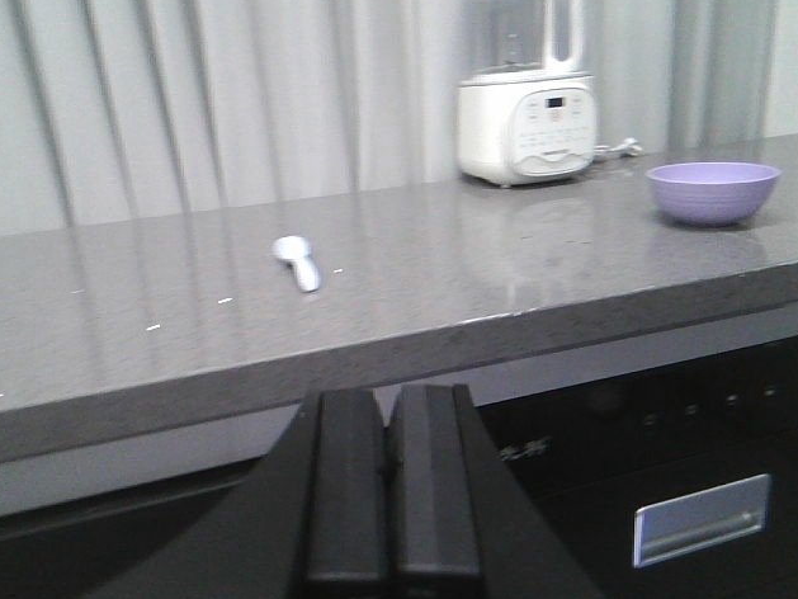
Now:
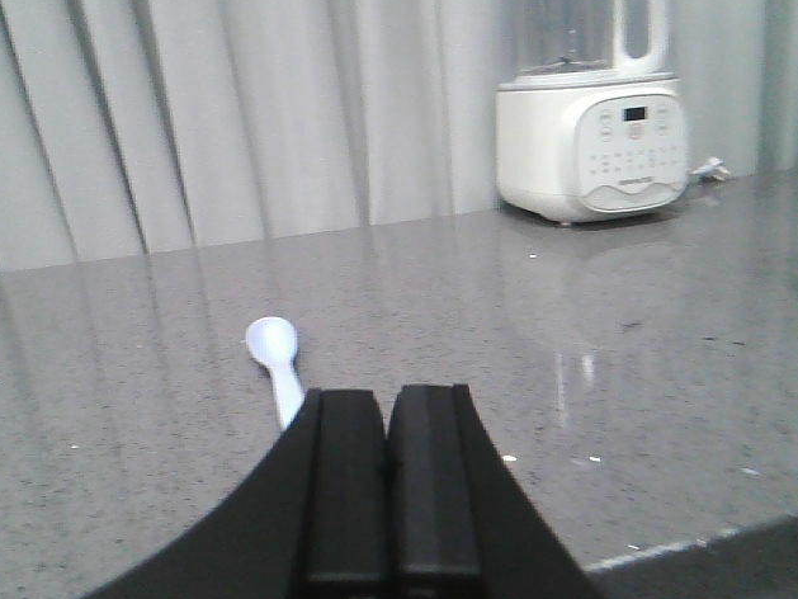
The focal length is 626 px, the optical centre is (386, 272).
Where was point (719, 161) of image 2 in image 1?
[634, 141]
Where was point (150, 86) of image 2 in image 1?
[194, 84]
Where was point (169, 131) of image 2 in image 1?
[208, 118]
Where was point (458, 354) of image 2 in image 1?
[416, 257]
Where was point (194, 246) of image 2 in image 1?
[226, 207]
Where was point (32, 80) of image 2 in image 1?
[108, 80]
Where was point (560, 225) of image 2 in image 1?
[501, 187]
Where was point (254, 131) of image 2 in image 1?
[271, 118]
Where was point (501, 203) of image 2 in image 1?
[459, 172]
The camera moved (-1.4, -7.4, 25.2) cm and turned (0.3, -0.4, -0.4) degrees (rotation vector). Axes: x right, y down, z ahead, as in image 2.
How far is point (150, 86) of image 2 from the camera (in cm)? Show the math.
Same point in image 1: (194, 84)
Lens distortion: small
Without the rotation = (194, 84) rotated by (-0.3, 0.4, 0.4) degrees = (200, 87)
Parallax in x = 200 − 150 = 50 px
Pixels from centre = 200 − 386 = -186 px
Depth = (focal length × move right − pixels from centre × move ahead) ÷ parallax = (626 × (-1.4) − (-186) × 25.2) ÷ 50 = (-876.4 − (-4687.2)) ÷ 50 = 3810.8 ÷ 50 = 76.2 cm
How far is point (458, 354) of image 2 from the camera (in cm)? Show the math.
Same point in image 1: (416, 257)
Lens distortion: small
Without the rotation = (416, 257) rotated by (-0.3, 0.4, 0.4) degrees = (420, 260)
Parallax in y = 260 − 354 = -94 px
Pixels from centre = 260 − 272 = -12 px
Depth = (focal length × move down − pixels from centre × move ahead) ÷ parallax = (626 × (-7.4) − (-12) × 25.2) ÷ (-94) = (-4632.4 − (-302.4)) ÷ (-94) = -4330 ÷ (-94) = 46.1 cm
